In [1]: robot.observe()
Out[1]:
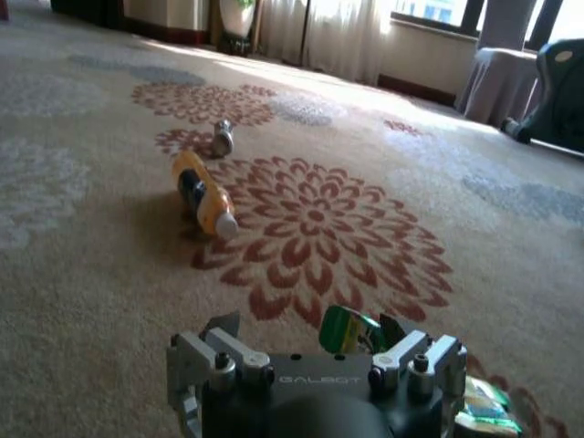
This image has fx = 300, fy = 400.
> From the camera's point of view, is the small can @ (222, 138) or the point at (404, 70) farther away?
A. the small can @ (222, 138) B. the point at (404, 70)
B
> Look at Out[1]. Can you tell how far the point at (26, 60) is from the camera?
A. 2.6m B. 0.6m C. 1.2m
C
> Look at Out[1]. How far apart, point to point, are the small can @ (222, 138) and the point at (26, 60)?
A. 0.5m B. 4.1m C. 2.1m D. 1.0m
D
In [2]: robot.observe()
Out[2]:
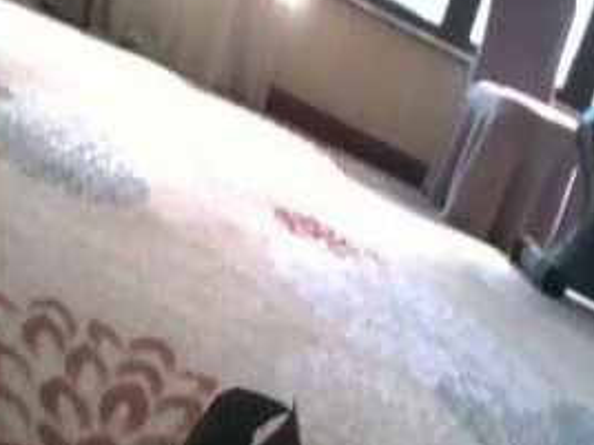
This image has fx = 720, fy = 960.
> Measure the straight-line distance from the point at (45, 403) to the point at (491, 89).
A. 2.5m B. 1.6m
A
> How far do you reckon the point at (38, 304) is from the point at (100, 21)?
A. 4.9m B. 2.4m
B
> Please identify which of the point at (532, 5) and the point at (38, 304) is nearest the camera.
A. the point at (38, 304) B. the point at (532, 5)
A
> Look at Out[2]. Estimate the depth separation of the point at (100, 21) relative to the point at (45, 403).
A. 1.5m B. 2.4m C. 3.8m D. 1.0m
B
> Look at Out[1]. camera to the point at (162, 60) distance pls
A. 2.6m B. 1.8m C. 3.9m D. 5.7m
B
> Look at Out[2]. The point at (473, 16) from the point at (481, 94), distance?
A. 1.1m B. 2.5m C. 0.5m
C
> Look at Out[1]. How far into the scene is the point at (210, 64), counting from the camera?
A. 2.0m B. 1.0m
A
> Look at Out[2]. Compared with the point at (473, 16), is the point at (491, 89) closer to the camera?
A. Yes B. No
A
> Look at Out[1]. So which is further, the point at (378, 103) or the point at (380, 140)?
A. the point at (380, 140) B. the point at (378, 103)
B
